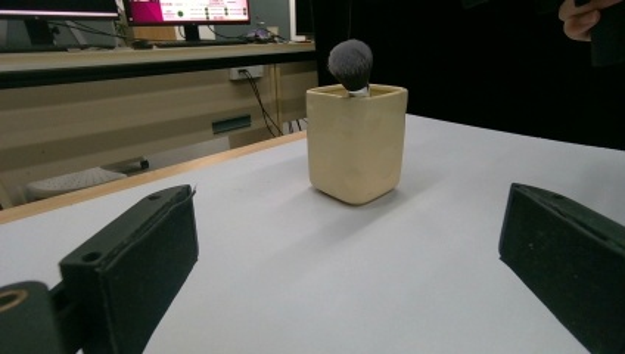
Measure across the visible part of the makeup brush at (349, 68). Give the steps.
Actual span ≈ 3.3 cm
Endpoints: (329, 68), (370, 68)
Span in pixels = 370 - 329 = 41 px
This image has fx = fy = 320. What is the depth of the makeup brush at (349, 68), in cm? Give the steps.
Distance = focal length · actual span / span in pixels = 320 · 3.3 / 41 = 25.8 cm
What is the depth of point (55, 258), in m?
0.259
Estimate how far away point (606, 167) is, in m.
0.397
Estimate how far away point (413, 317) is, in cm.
19.7
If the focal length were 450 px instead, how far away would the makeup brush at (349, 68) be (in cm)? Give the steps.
Distance = focal length · actual span / span in pixels = 450 · 3.3 / 41 = 36.2 cm
